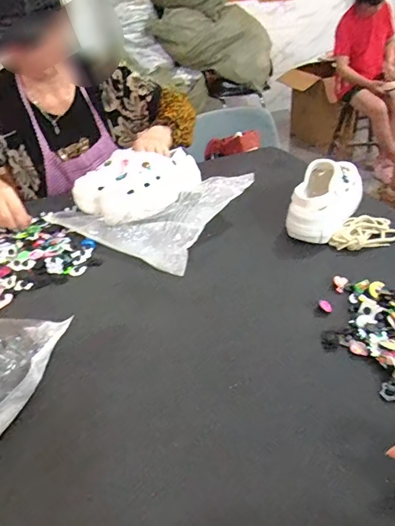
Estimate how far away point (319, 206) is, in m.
0.726
